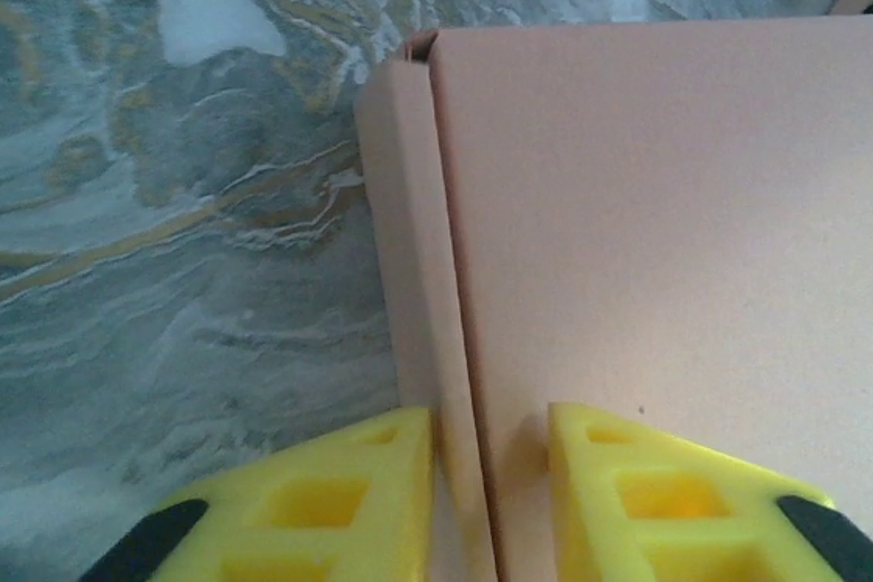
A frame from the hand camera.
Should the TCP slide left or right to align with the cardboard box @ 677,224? right
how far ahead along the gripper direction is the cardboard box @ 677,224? approx. 3.3 cm
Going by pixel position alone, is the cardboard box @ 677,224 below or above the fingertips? above
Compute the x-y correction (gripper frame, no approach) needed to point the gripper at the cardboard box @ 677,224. 3.5 cm right, then 2.0 cm up
